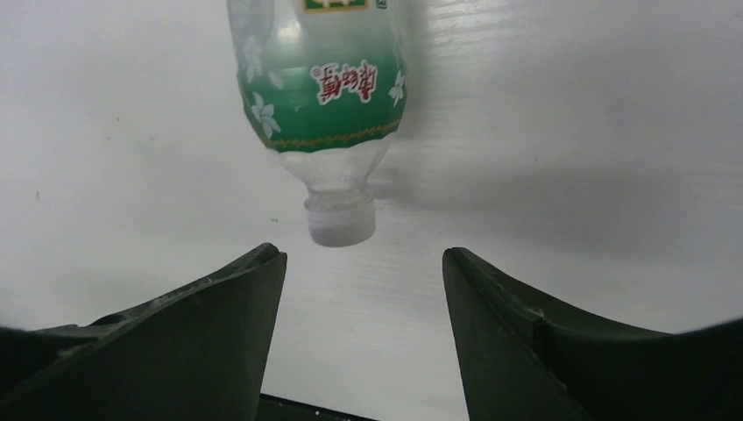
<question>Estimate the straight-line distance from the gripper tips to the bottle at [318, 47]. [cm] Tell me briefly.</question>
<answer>About 7.7 cm straight-line.</answer>
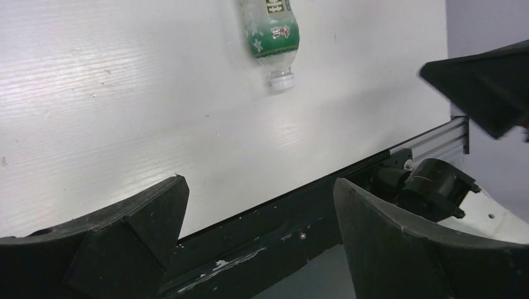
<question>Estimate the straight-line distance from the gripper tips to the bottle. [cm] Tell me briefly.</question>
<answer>About 22.9 cm straight-line.</answer>
